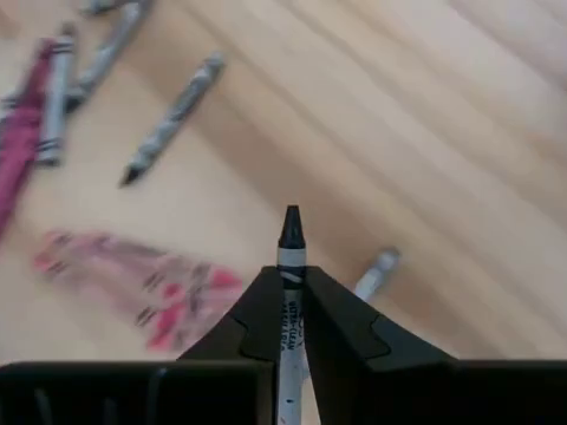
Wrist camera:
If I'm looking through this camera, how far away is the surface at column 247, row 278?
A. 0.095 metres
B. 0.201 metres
B.
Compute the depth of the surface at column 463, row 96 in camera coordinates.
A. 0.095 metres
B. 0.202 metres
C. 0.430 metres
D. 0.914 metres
B.
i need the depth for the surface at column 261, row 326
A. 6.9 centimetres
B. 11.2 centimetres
A.
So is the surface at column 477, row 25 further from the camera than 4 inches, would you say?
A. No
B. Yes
B.
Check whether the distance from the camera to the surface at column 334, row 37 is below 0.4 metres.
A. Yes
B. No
A.
